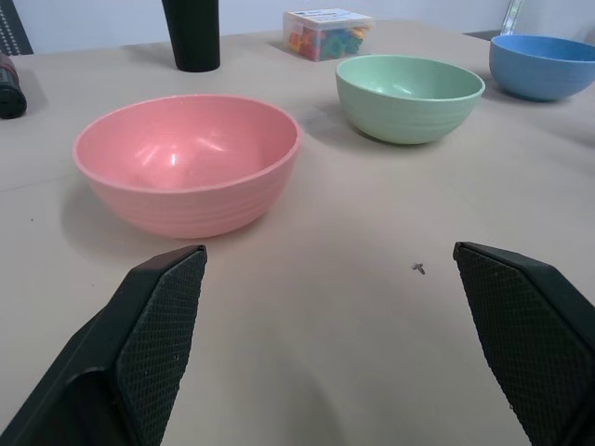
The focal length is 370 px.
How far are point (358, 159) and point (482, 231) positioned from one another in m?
0.121

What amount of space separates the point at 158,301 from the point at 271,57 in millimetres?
587

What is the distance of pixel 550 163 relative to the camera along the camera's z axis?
319 millimetres

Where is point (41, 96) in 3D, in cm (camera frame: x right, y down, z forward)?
(-30.2, -15.3, 42.7)

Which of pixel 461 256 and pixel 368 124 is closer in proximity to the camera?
pixel 461 256

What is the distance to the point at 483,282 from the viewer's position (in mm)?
89

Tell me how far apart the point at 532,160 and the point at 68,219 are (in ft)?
1.235

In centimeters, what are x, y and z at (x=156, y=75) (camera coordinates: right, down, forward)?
(-19.3, -20.5, 49.7)

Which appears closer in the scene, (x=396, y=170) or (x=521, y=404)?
(x=521, y=404)

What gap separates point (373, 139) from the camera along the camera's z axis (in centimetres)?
34.9

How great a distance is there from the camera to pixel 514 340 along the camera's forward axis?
0.075m

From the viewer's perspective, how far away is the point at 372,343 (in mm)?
173

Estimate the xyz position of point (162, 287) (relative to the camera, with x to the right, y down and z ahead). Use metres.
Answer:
(-0.027, 0.012, 0.072)

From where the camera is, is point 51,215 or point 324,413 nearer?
point 324,413

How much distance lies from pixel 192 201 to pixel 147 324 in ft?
0.411

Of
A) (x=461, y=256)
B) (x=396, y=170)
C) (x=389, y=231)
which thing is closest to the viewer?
(x=461, y=256)

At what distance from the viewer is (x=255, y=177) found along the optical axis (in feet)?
0.625

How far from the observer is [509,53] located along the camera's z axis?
1.374 ft

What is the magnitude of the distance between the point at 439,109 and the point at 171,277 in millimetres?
276

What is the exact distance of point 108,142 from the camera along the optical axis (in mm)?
246

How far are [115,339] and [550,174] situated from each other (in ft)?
1.154

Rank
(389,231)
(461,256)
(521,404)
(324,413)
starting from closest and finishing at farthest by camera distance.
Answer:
(521,404)
(461,256)
(324,413)
(389,231)

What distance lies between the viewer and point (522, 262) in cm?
7.8
